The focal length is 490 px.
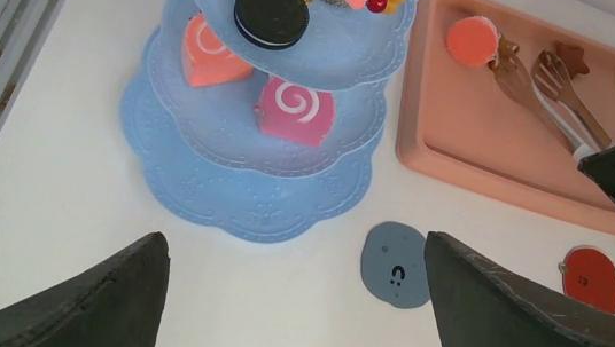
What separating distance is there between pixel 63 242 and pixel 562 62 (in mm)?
600

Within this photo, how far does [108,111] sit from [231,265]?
0.628ft

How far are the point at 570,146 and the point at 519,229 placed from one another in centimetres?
11.1

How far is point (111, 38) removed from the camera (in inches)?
19.69

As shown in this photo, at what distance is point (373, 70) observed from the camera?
31.7cm

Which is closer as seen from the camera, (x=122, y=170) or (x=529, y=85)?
(x=122, y=170)

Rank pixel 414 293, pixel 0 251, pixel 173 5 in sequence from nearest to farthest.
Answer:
pixel 173 5 < pixel 0 251 < pixel 414 293

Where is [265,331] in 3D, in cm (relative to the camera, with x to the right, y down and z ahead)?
(-3.9, 14.7, 45.4)

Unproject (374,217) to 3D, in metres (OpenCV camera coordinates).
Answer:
(0.070, 0.046, 0.516)

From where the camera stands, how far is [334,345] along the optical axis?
1.530ft

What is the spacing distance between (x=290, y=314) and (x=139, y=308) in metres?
0.360

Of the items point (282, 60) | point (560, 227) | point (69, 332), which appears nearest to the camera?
point (69, 332)

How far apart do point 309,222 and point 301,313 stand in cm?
8.7

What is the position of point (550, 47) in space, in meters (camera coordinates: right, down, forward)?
(0.306, -0.159, 0.627)

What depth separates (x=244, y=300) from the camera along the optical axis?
45.8 cm

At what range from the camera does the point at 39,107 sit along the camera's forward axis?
0.462 metres

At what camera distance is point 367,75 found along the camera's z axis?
314 millimetres

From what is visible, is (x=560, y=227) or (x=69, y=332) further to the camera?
(x=560, y=227)

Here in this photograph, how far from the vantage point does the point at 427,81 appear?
563 mm

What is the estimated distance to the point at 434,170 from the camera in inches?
20.87

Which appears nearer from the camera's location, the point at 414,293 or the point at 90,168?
the point at 90,168

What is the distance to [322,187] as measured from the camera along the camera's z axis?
0.504 meters

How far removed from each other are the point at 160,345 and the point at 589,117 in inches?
21.28
